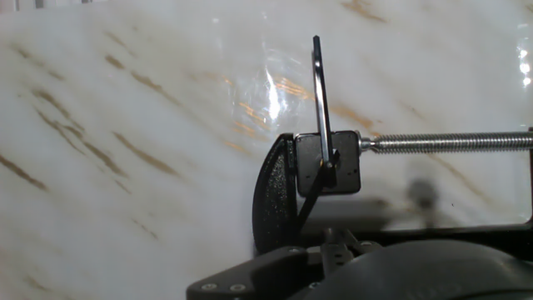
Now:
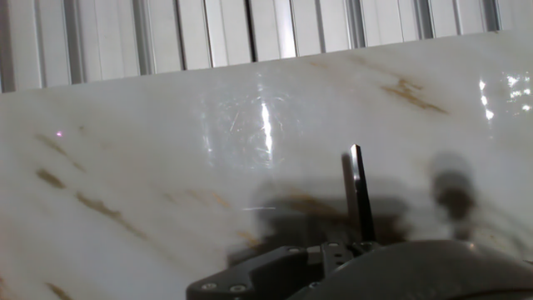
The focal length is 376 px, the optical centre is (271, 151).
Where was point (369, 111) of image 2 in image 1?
[332, 20]
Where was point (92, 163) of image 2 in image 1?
[142, 53]
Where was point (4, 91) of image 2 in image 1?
[83, 2]
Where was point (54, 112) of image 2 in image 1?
[117, 18]
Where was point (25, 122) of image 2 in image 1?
[97, 23]
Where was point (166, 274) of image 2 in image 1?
[192, 128]
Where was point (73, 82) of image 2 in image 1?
out of view
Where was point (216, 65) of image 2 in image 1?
out of view
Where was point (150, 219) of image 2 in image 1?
[181, 92]
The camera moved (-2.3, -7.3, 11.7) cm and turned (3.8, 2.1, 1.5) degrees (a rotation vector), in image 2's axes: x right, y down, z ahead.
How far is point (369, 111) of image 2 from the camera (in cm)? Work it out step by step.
In image 1: (332, 20)
Lens distortion: small
Corrected for the turn = (332, 20) rotated by (-3.8, -2.1, -1.5) degrees = (314, 47)
Parallax in y = 47 - 111 = -64 px
Pixels from centre = 47 - 151 = -104 px
Depth = (focal length · move down - pixels from centre · move ahead) / parallax = (376 · (-7.3) - (-104) · 11.7) / (-64) = (-2744.8 - (-1216.8)) / (-64) = -1528 / (-64) = 23.9 cm
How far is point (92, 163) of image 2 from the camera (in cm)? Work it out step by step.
In image 1: (142, 53)
Lens distortion: small
Corrected for the turn = (142, 53) rotated by (-3.8, -2.1, -1.5) degrees = (126, 82)
Parallax in y = 82 - 163 = -81 px
Pixels from centre = 82 - 151 = -69 px
Depth = (focal length · move down - pixels from centre · move ahead) / parallax = (376 · (-7.3) - (-69) · 11.7) / (-81) = (-2744.8 - (-807.3)) / (-81) = -1937.5 / (-81) = 23.9 cm
